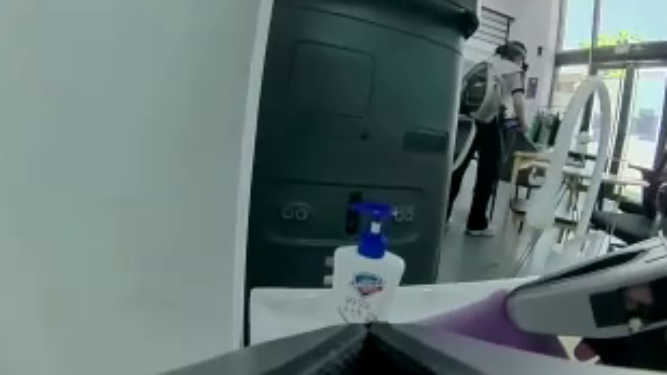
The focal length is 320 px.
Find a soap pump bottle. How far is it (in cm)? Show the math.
Position in the image: (365, 279)
Endpoints: (335, 262), (404, 262)
Apparent size = 404 − 335 = 69 px
Real size ≈ 7.3 cm
Distance from the camera = focal length × real size / apparent size = 320 × 7.3 / 69 = 33.9 cm
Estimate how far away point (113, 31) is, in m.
0.14
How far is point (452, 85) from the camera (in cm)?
69.0
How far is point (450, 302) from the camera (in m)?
0.44
